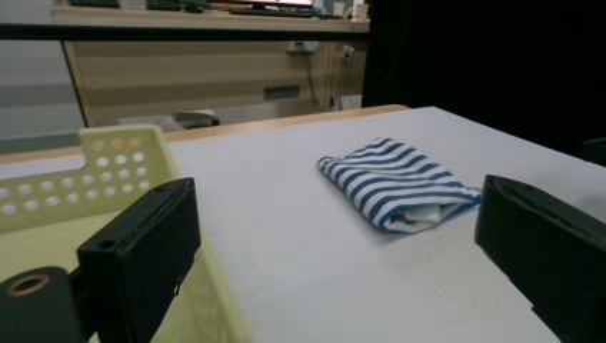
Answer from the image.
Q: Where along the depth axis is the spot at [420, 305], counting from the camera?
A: about 23 centimetres
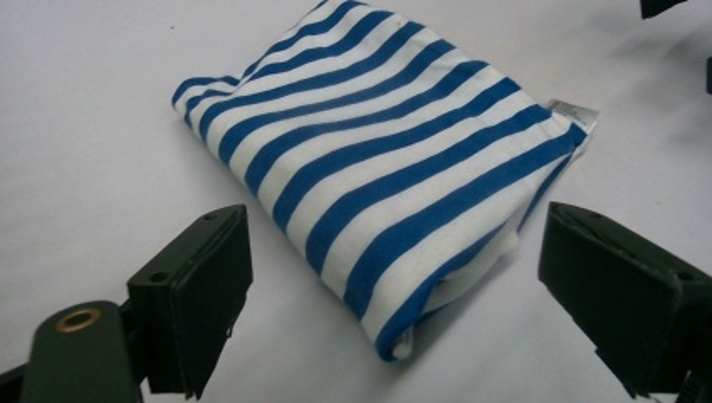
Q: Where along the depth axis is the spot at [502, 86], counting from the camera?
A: about 17 centimetres
